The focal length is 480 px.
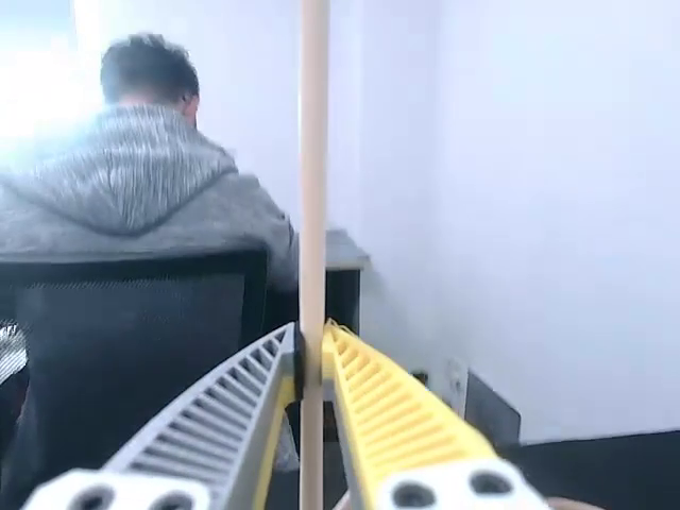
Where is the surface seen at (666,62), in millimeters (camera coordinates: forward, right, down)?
(770, 542, -299)

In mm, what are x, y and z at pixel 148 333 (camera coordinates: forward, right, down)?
(621, -231, 108)

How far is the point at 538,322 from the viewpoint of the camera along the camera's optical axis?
1129 millimetres

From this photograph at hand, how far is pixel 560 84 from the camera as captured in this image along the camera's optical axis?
3.298ft

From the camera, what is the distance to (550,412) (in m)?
1.102

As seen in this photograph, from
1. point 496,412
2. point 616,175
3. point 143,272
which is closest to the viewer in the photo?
point 143,272

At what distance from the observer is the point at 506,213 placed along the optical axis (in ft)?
4.002

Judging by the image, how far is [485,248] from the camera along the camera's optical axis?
132.2 cm

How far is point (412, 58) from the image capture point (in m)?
1.615

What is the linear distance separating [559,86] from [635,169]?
10.46 inches

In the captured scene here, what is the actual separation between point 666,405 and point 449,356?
78.0 centimetres

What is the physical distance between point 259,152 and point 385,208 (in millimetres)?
524

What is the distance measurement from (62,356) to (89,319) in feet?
0.193

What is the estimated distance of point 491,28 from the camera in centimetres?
123.3

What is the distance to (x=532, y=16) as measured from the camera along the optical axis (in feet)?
3.537

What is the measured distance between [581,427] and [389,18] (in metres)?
1.337

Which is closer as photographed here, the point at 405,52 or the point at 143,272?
the point at 143,272

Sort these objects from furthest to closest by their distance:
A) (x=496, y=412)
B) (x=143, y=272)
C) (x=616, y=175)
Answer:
(x=496, y=412), (x=616, y=175), (x=143, y=272)

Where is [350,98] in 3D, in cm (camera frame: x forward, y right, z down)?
(173.0, 7.8, -53.8)

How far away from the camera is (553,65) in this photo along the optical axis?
40.30 inches

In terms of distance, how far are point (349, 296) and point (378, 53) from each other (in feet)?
2.753

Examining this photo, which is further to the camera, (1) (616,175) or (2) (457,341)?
(2) (457,341)

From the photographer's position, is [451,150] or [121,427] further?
[451,150]
